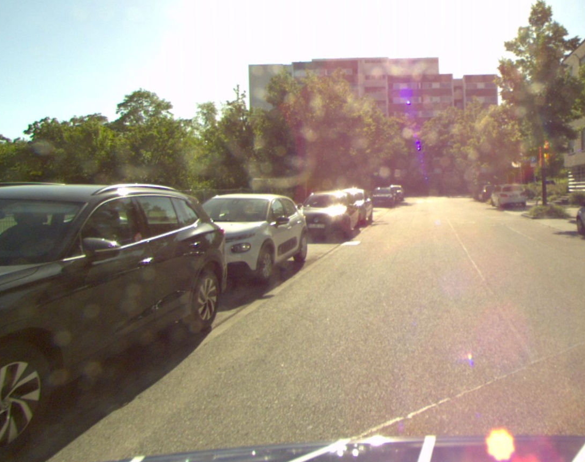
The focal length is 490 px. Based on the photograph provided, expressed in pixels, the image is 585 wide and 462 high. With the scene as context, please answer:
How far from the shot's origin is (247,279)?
26.6ft

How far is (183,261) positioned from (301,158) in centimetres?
2906

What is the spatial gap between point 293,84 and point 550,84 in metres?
16.1

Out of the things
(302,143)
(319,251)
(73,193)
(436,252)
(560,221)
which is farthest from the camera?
(73,193)

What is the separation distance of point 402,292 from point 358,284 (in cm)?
113

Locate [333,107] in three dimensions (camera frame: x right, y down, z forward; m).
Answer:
(2.82, -7.97, 31.47)

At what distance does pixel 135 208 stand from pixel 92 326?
4.82 ft

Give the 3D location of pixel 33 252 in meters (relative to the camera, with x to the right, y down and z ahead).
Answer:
(-2.20, 0.16, 5.27)

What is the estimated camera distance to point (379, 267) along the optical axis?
10.4 meters

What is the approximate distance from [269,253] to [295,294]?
97cm

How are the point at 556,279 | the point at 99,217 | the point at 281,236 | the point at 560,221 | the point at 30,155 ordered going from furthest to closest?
the point at 30,155 > the point at 560,221 > the point at 281,236 > the point at 556,279 > the point at 99,217

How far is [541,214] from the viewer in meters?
19.9

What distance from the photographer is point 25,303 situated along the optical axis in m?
3.76

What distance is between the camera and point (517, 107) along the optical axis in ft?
63.8

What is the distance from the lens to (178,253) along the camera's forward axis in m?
5.69

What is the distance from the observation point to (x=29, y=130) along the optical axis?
6213 cm

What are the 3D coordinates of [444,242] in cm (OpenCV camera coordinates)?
(445, 38, 1363)

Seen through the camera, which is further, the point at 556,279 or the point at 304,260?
the point at 304,260

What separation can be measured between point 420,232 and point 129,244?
13576mm

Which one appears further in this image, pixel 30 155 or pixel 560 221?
pixel 30 155

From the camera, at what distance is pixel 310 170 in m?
29.4

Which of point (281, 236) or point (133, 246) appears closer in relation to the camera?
point (133, 246)

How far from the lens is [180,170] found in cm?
5348
